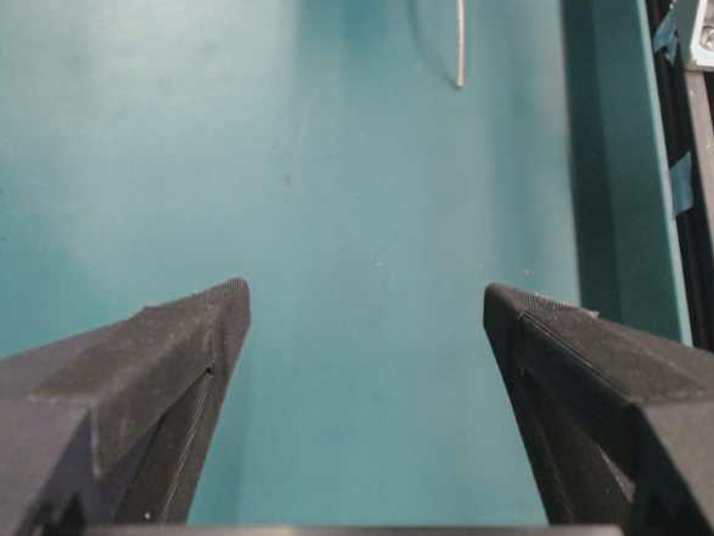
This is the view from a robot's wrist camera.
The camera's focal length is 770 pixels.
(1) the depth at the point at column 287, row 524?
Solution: 8.6 inches
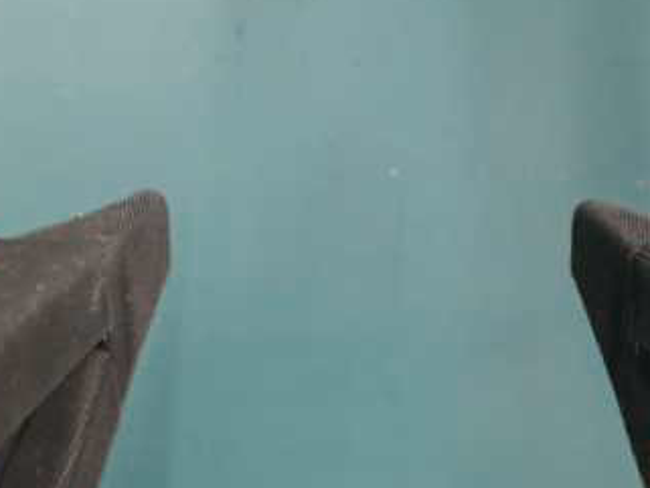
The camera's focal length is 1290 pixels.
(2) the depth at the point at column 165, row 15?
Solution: 10.4 inches
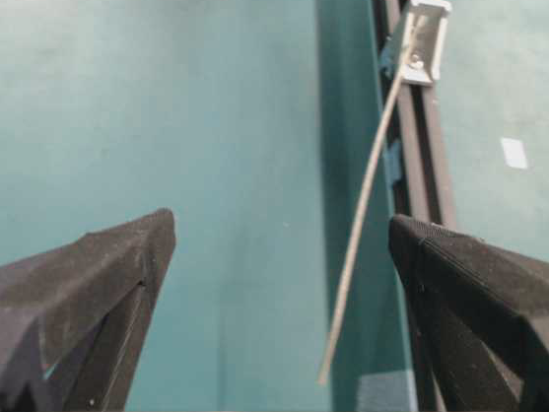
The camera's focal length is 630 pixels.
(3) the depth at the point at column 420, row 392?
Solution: 8.9 inches
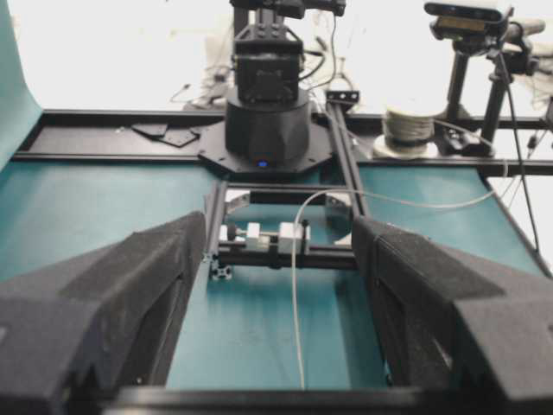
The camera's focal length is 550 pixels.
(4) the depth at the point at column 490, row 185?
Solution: 30.1 inches
